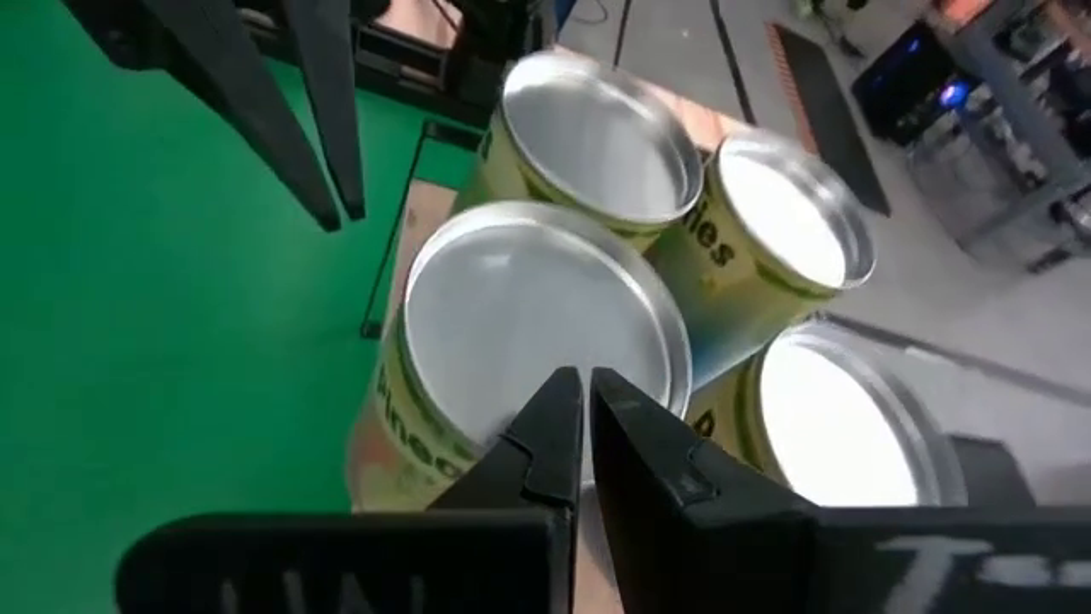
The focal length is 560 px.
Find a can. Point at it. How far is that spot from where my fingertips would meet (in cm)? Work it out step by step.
Where the fingertips would meet: pixel (598, 399), depth ~ 10.9 cm
Can: pixel (588, 147), depth ~ 15.9 cm
Ahead = object depth - fingertip depth = 15.9 - 10.9 = 5.0 cm
Right of the fingertips ~ 0.2 cm
Down from the fingertips ~ -6.4 cm
Straight-line distance = sqrt(ahead**2 + right**2 + down**2) = sqrt(5.0**2 + 0.2**2 + (-6.4)**2) = 8.1 cm
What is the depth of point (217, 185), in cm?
37.3
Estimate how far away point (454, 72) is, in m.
0.480
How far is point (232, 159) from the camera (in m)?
0.388
